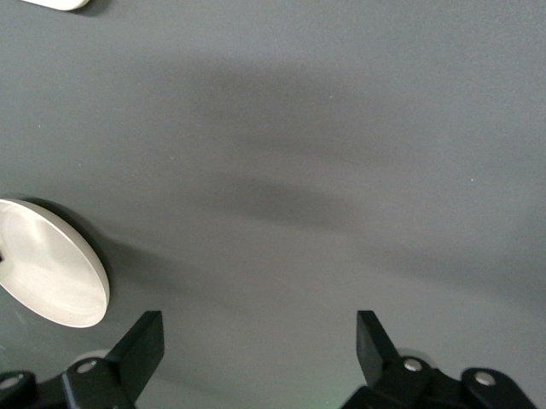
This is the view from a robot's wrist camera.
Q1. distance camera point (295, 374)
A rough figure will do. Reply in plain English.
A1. The z-distance from the camera to point (295, 374) is 16 inches.

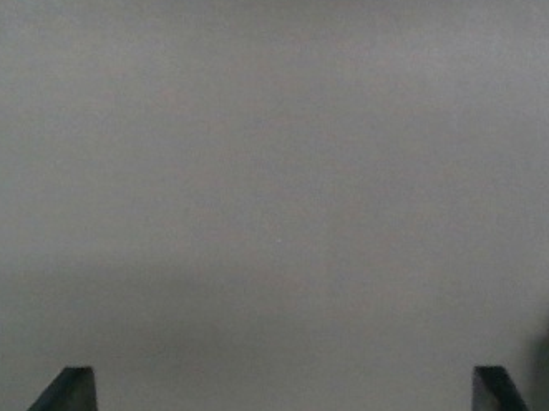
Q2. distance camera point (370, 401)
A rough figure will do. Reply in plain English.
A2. The z-distance from the camera to point (370, 401) is 24 inches.

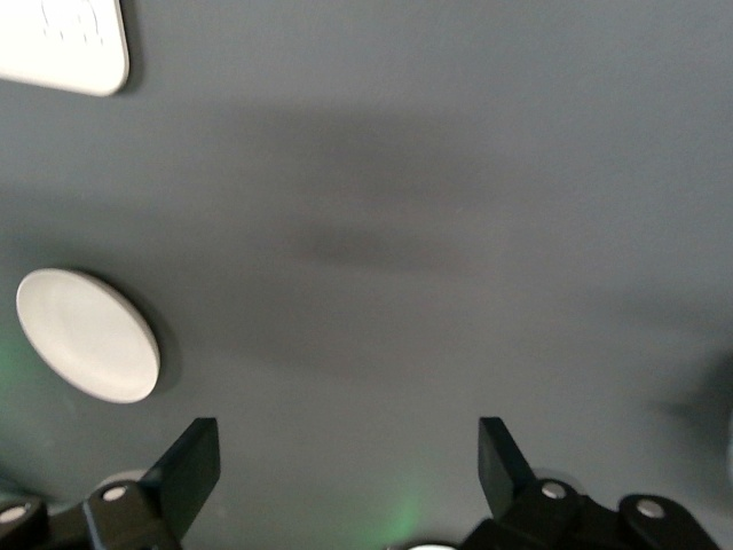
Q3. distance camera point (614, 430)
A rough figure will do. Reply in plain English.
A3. The z-distance from the camera to point (614, 430) is 17 inches.

